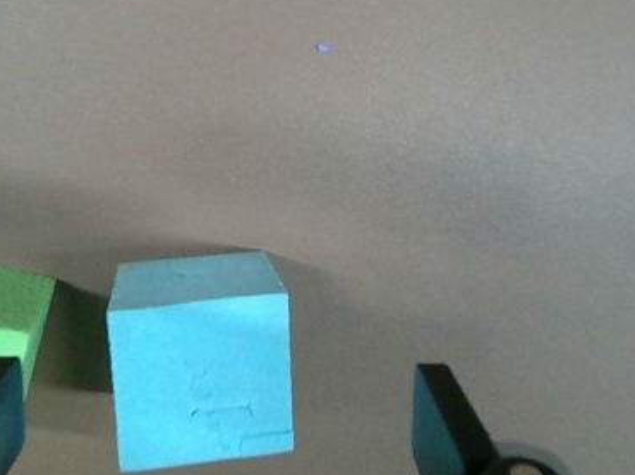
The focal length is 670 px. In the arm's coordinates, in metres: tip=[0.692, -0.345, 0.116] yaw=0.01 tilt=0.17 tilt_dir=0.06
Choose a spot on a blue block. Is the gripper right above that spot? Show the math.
Blue block: pixel (196, 326)
Going straight down, the gripper lands at: (200, 316)
Offset right in the picture: about -0.002 m
Offset up in the picture: about -0.003 m
Picture right, in the arm's axes = (cos(yaw), sin(yaw)) = (cos(0.01), sin(0.01)) = (1.000, 0.010)
Picture up, in the arm's axes = (-sin(yaw), cos(yaw)) = (-0.010, 1.000)
Move = offset right * picture right + offset up * picture up = -0.002 * (1.000, 0.010) + (-0.003) * (-0.010, 1.000) = (-0.002, -0.003) m
Goal = tip + move = (0.692, -0.345) + (-0.002, -0.003) = (0.690, -0.348) m
Length of the move = sqrt((-0.002)^2 + (-0.003)^2) = 0.004 m
Lined up (within 0.02 m)? 0.004 < 0.02, so yes
